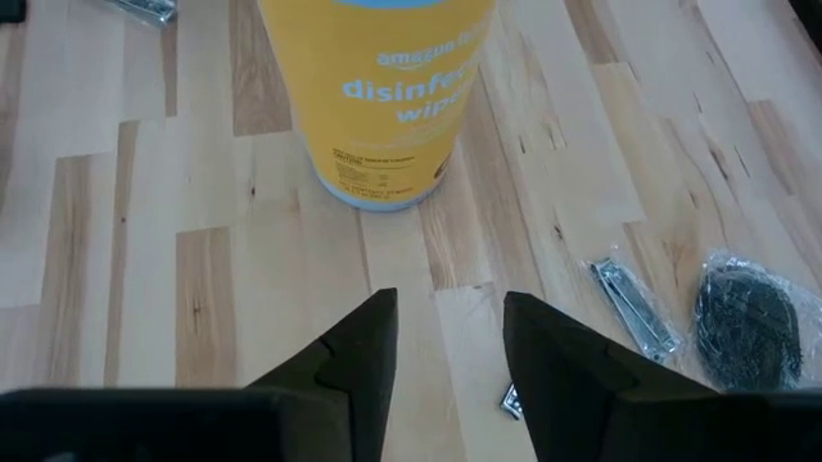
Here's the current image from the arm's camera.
**Question:** For the fingertips to meet the yellow wipes canister, what sideways, vertical and forward/back shift is required? A rough figure will do.
**Answer:** Left by 24 mm, up by 63 mm and forward by 80 mm.

